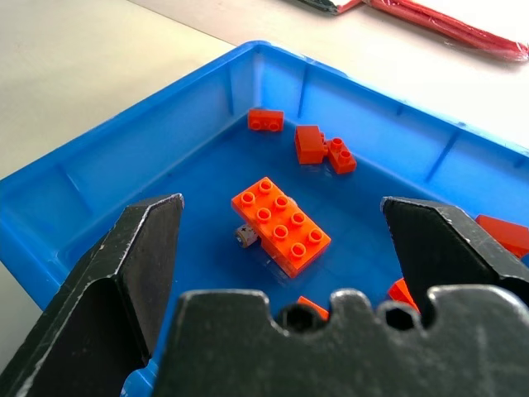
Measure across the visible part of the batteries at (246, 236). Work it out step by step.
Physical span ≈ 1.3 cm
Opposite edges: (239, 227), (251, 243)
Span in pixels = √((251 − 239)² + (243 − 227)²) = 20 px
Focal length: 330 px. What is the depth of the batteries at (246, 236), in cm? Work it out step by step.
Depth = focal length × physical span / span in pixels = 330 × 1.3 / 20 = 21.4 cm
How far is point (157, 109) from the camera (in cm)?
21.8
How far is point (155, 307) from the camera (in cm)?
7.3
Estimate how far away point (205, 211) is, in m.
0.23
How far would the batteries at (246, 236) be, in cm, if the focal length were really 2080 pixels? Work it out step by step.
Depth = focal length × physical span / span in pixels = 2080 × 1.3 / 20 = 135.2 cm
